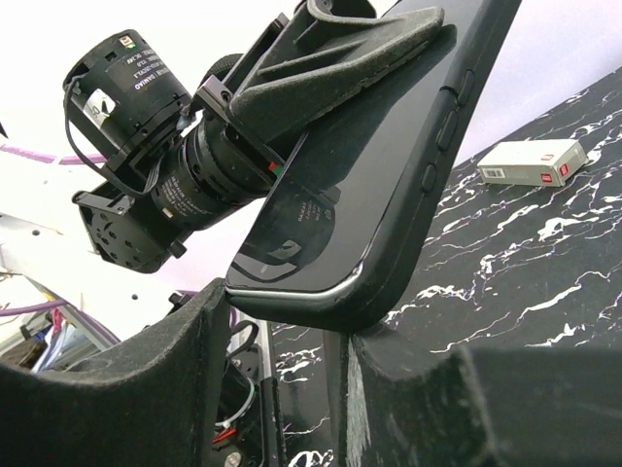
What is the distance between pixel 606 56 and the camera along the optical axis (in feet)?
2.31

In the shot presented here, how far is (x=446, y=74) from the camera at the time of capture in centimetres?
11.1

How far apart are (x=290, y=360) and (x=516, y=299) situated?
0.861 feet

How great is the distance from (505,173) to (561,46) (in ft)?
0.97

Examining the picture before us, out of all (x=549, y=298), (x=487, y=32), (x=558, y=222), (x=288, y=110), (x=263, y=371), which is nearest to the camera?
(x=487, y=32)

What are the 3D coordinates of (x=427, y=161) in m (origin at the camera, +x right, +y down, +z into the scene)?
(0.027, -0.017, 0.100)

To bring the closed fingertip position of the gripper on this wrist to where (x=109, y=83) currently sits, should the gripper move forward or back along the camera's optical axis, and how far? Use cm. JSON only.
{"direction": "forward", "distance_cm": 7.7}

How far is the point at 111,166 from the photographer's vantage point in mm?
254

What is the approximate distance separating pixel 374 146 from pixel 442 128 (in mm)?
19

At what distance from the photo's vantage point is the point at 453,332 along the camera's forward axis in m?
0.41

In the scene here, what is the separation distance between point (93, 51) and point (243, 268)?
0.561ft

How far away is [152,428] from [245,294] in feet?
0.20

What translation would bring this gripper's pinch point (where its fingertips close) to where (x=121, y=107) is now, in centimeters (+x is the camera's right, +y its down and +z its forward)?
(-9.3, -8.9, 8.2)

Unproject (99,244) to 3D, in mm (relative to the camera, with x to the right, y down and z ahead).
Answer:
(-155, 8, 303)

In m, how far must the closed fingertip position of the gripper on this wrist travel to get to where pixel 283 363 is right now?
0.39

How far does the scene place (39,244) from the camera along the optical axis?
40.4 centimetres

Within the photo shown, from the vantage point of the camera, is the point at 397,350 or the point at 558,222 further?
the point at 558,222

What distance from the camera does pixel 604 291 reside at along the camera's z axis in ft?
1.19

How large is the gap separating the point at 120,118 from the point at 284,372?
1.180ft

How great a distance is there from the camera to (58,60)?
581 millimetres

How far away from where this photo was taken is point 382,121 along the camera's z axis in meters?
0.12

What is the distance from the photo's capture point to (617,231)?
1.342ft

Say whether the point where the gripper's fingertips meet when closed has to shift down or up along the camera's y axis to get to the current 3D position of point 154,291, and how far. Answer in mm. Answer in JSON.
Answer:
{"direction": "down", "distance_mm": 40}

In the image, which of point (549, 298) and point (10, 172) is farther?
point (549, 298)

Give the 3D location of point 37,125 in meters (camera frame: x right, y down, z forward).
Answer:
(-0.402, -0.159, 0.603)

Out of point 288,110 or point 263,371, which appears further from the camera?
point 263,371

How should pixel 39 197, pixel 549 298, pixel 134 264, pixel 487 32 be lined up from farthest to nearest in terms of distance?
pixel 549 298
pixel 39 197
pixel 134 264
pixel 487 32
